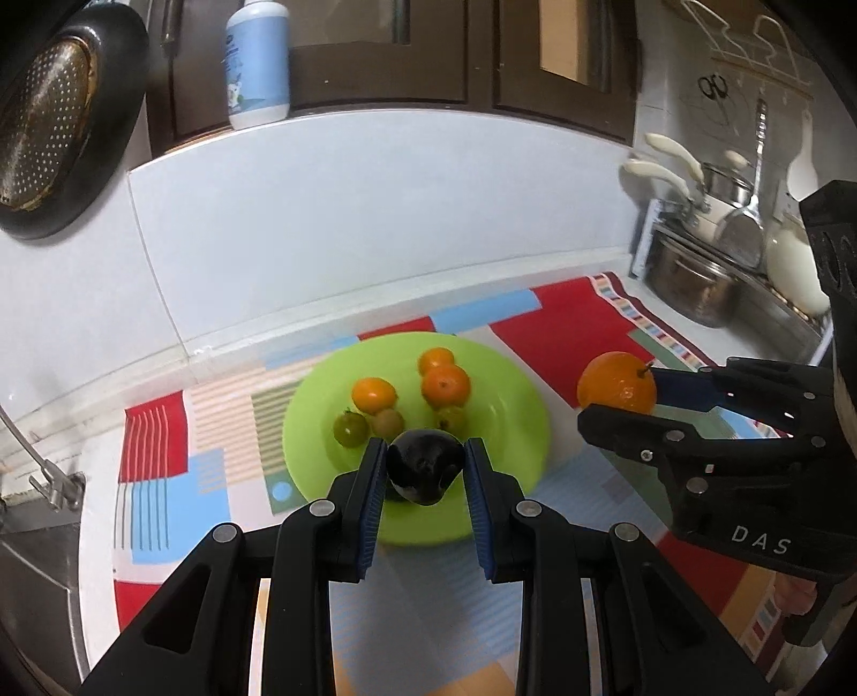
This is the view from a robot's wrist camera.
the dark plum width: 1.0 inches
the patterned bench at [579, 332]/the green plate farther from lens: The patterned bench
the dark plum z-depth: 4.1 inches
